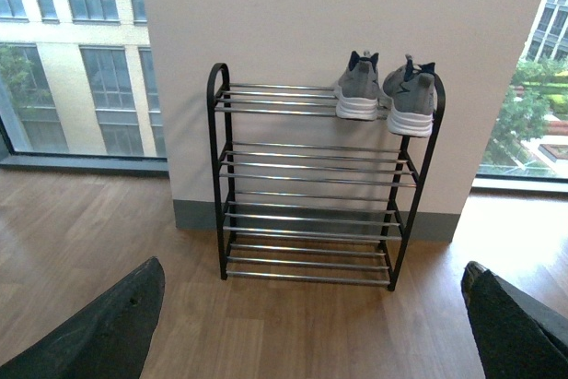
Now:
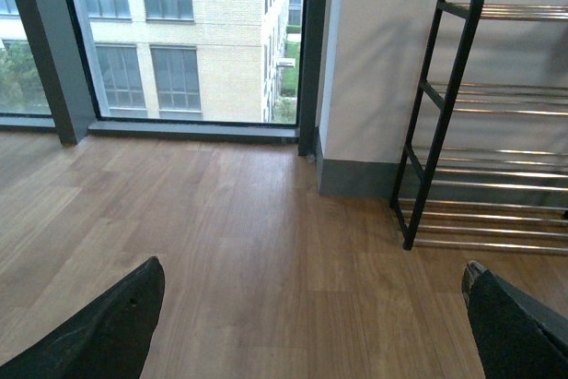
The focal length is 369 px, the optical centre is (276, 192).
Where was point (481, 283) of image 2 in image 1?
on the gripper
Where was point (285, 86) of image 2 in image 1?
hidden
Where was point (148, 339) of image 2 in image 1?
on the gripper
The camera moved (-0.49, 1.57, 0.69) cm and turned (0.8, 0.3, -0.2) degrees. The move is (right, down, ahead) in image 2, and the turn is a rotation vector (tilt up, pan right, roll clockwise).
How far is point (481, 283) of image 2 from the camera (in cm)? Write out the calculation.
In image 1: it moves with the camera, so can't triangulate
Estimated depth ≈ 9.1 cm
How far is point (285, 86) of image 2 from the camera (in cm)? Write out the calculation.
In image 1: hidden, so can't triangulate
Estimated depth ≈ 140.0 cm
